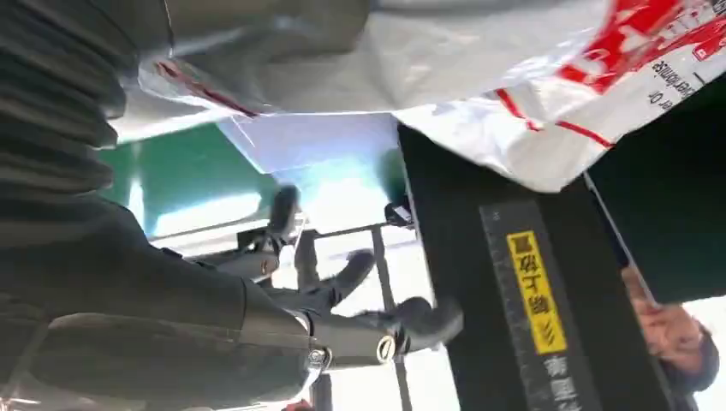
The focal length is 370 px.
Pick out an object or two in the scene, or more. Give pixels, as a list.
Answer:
- parcel [479,68]

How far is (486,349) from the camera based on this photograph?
0.295 metres
